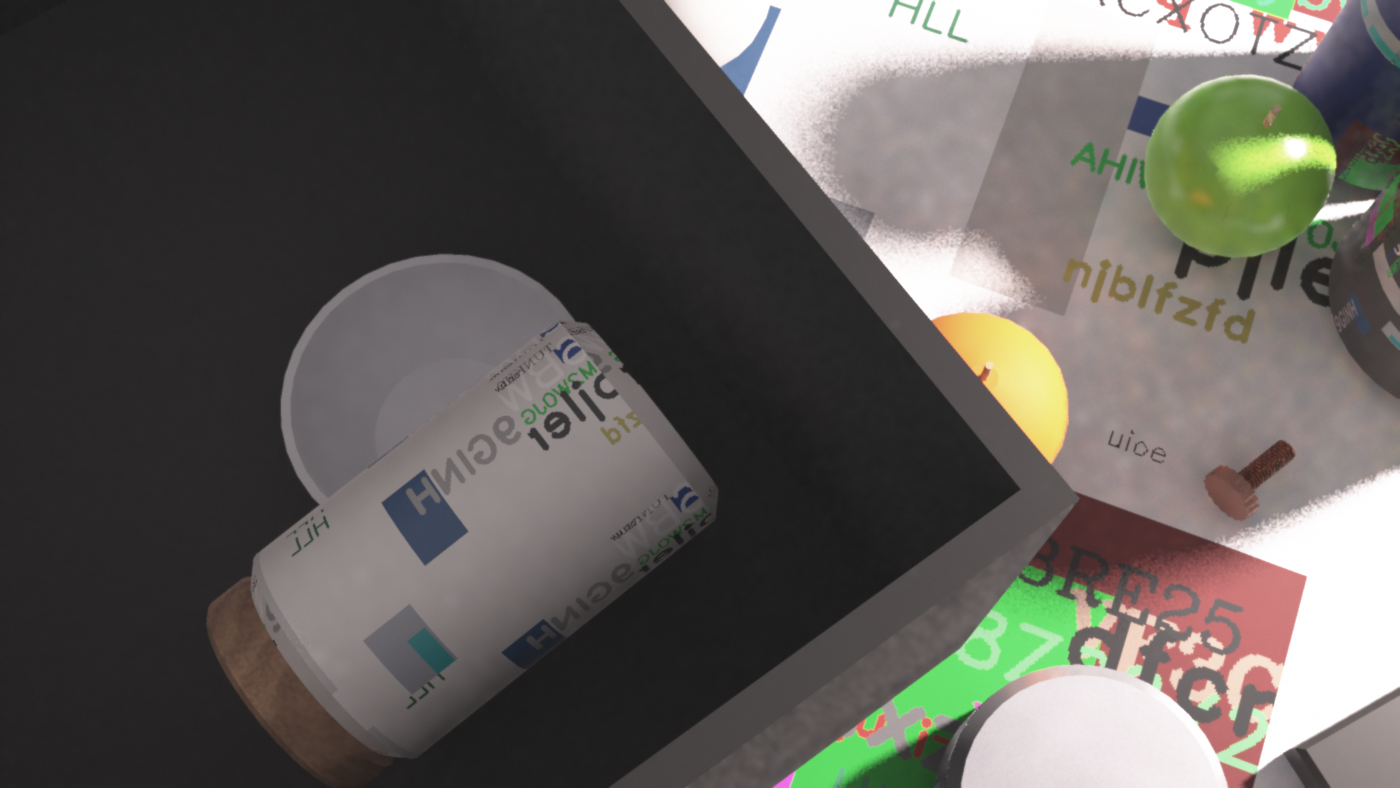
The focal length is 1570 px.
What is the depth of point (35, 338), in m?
0.547
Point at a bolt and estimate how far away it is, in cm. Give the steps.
Pixel: (1244, 482)
Opposite edges: (1217, 504), (1290, 446)
Size in the image = √((1290 - 1217)² + (504 - 446)²) = 93 px
Physical size ≈ 3.1 cm
Distance = focal length · physical size / size in the image = 1570 · 3.1 / 93 = 52.3 cm
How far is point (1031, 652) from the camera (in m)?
0.513
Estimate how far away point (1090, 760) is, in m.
0.466
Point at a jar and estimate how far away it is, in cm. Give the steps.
Pixel: (459, 558)
Opposite edges: (256, 718), (655, 405)
Size in the image = √((655 - 256)² + (718 - 405)²) = 507 px
Physical size ≈ 13.2 cm
Distance = focal length · physical size / size in the image = 1570 · 13.2 / 507 = 40.9 cm
